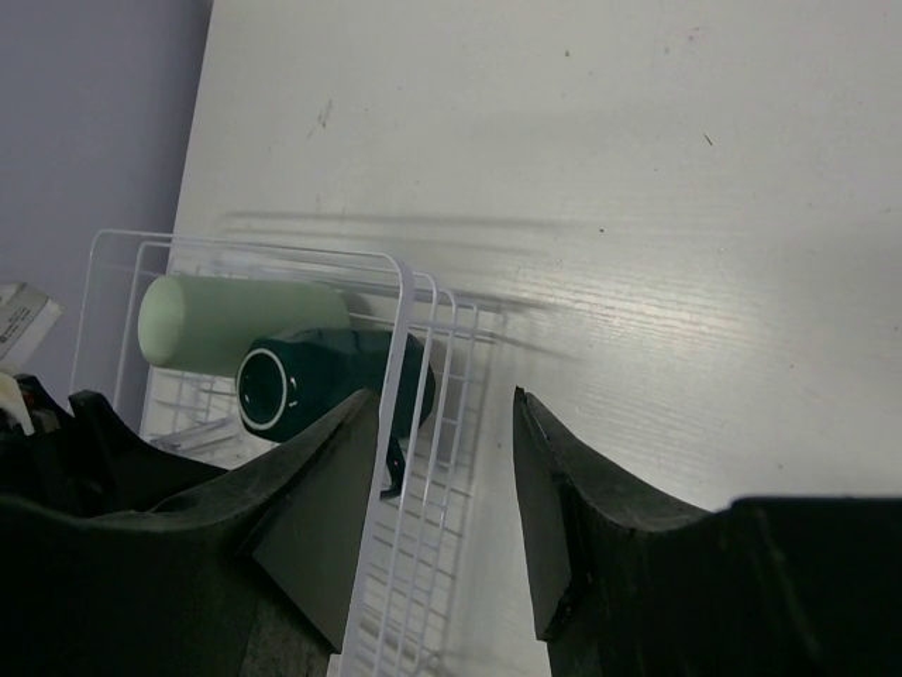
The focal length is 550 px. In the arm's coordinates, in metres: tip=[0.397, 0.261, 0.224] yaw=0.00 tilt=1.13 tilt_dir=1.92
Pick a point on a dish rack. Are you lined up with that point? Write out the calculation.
Dish rack: at (396, 635)
Spot straight below the gripper: (671, 408)
Offset right in the image: about -0.212 m
Offset up in the image: about -0.171 m
Image right, in the arm's axes = (cos(yaw), sin(yaw)) = (cos(0.00), sin(0.00)) = (1.000, 0.000)
Image up, in the arm's axes = (-sin(yaw), cos(yaw)) = (0.000, 1.000)
Move = offset right * image right + offset up * image up = -0.212 * (1.000, 0.000) + (-0.171) * (0.000, 1.000) = (-0.212, -0.171) m
New position = tip + move = (0.397, 0.261) + (-0.212, -0.171) = (0.185, 0.090) m
Distance to move = sqrt((-0.212)^2 + (-0.171)^2) = 0.272 m
Lined up (within 0.02 m)? 0.272 >= 0.02, so no
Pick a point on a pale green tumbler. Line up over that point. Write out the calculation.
Pale green tumbler: at (199, 323)
Spot straight below the gripper: (671, 408)
Offset right in the image: about -0.242 m
Offset up in the image: about 0.053 m
Image right, in the arm's axes = (cos(yaw), sin(yaw)) = (cos(0.00), sin(0.00)) = (1.000, 0.000)
Image up, in the arm's axes = (-sin(yaw), cos(yaw)) = (0.000, 1.000)
Move = offset right * image right + offset up * image up = -0.242 * (1.000, 0.000) + 0.053 * (0.000, 1.000) = (-0.242, 0.053) m
New position = tip + move = (0.397, 0.261) + (-0.242, 0.053) = (0.155, 0.314) m
Distance to move = sqrt((-0.242)^2 + 0.053^2) = 0.248 m
Lined up already (within 0.02 m)? 0.248 >= 0.02, so no
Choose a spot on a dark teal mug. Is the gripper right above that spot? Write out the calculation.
Dark teal mug: at (296, 374)
Spot straight below the gripper: (671, 408)
Offset right in the image: about -0.163 m
Offset up in the image: about 0.019 m
Image right, in the arm's axes = (cos(yaw), sin(yaw)) = (cos(0.00), sin(0.00)) = (1.000, 0.000)
Image up, in the arm's axes = (-sin(yaw), cos(yaw)) = (0.000, 1.000)
Move = offset right * image right + offset up * image up = -0.163 * (1.000, 0.000) + 0.019 * (0.000, 1.000) = (-0.163, 0.019) m
New position = tip + move = (0.397, 0.261) + (-0.163, 0.019) = (0.234, 0.280) m
Distance to move = sqrt((-0.163)^2 + 0.019^2) = 0.164 m
Lined up (within 0.02 m)? 0.164 >= 0.02, so no
